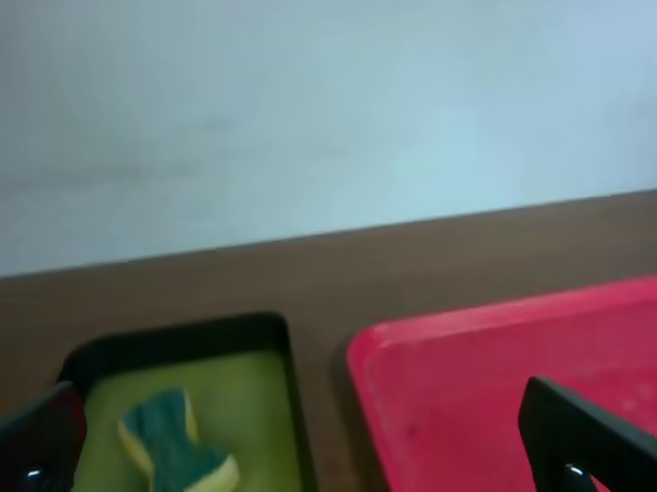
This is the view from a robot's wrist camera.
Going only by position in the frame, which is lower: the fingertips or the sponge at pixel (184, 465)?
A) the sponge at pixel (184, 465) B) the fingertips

A)

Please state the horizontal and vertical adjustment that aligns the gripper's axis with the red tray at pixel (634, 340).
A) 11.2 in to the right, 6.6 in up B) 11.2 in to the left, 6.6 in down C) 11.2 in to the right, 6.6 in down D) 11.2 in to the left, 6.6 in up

C)

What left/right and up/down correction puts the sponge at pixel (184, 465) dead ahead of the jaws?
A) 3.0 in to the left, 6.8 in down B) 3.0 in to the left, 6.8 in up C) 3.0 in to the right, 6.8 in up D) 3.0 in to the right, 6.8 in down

A)

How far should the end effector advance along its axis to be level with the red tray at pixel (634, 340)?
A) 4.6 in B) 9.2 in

B)

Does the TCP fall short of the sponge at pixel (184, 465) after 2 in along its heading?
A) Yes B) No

A)

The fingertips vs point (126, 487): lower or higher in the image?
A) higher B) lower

A)

